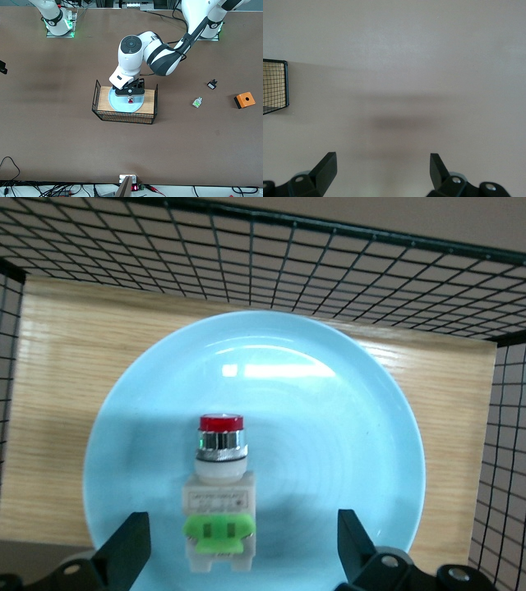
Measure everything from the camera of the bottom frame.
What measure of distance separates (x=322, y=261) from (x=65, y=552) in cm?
20.8

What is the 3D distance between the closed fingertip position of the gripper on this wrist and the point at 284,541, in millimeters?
43

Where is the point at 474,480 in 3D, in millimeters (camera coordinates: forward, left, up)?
(211, -140, -55)

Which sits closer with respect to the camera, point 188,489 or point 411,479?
point 188,489

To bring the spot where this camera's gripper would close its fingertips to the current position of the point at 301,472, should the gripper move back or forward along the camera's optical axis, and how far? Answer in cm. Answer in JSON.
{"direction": "forward", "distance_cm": 2.8}

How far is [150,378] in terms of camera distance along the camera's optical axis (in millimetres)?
173

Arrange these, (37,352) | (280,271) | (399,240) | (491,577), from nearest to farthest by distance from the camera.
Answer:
(399,240)
(280,271)
(37,352)
(491,577)

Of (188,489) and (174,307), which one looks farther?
(174,307)

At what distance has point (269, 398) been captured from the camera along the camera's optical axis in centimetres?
18.8

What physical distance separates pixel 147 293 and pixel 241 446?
0.341 ft

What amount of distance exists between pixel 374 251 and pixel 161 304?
121 mm

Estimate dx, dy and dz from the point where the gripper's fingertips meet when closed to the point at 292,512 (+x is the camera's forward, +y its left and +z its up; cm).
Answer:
(2.8, -2.7, -0.8)

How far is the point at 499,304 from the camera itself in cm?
15.3

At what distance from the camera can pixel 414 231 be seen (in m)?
0.150

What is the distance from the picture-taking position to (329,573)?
0.193 meters

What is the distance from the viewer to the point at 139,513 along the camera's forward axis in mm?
143

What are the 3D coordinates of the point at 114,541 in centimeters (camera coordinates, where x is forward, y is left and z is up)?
(12.1, 5.8, -5.5)

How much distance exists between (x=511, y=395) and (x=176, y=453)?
211 millimetres

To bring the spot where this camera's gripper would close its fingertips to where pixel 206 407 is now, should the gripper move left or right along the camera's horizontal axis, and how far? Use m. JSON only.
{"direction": "left", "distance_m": 0.024}

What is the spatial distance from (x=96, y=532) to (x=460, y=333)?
0.246m

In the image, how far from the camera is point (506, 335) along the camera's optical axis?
0.638ft

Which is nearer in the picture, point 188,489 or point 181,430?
point 188,489

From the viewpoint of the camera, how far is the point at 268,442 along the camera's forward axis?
7.45 inches

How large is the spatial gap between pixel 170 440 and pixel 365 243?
141 millimetres

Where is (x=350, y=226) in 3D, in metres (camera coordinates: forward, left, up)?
(0.104, -0.028, 0.057)

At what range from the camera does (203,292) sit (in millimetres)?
177

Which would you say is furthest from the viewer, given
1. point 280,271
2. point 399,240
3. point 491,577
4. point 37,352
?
point 491,577
